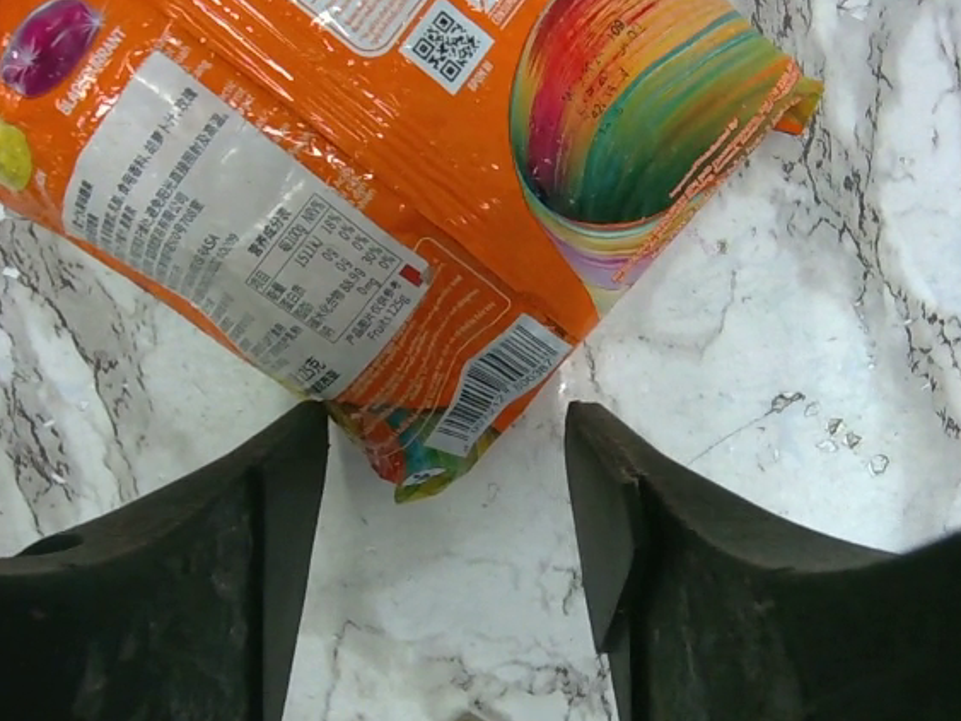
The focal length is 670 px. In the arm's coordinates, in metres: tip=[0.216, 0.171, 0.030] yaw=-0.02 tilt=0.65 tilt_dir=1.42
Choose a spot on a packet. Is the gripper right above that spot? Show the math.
Packet: pixel (340, 134)
Where the gripper would land: (447, 412)
Offset right in the picture ≈ -0.018 m
Offset up in the picture ≈ 0.058 m
Picture right, in the arm's axes = (cos(yaw), sin(yaw)) = (cos(-0.02), sin(-0.02)) = (1.000, -0.020)
Picture up, in the arm's axes = (-sin(yaw), cos(yaw)) = (0.020, 1.000)
Move = offset right × picture right + offset up × picture up = -0.018 × (1.000, -0.020) + 0.058 × (0.020, 1.000) = (-0.017, 0.058) m
Target = tip + move = (0.216, 0.171) + (-0.017, 0.058) = (0.199, 0.229) m
Length of the move = √((-0.017)² + 0.058²) = 0.060 m
Lined up (within 0.02 m)? 0.060 ≥ 0.02, so no
